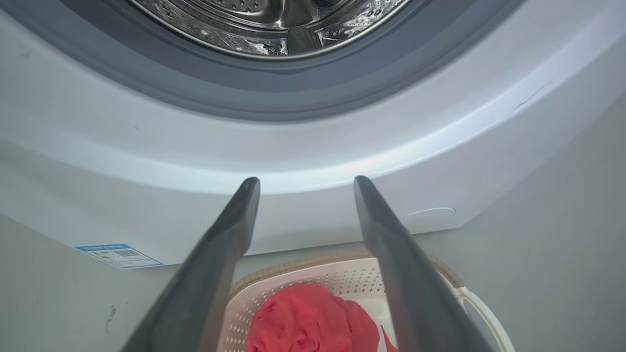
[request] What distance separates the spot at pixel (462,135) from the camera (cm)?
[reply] 23.0
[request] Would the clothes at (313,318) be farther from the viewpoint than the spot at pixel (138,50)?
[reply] yes
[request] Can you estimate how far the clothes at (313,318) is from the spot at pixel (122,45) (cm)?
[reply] 31.0
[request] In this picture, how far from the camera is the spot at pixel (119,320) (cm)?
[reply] 38.0
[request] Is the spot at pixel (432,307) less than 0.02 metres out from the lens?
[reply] no
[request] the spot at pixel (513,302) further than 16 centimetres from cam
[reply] yes
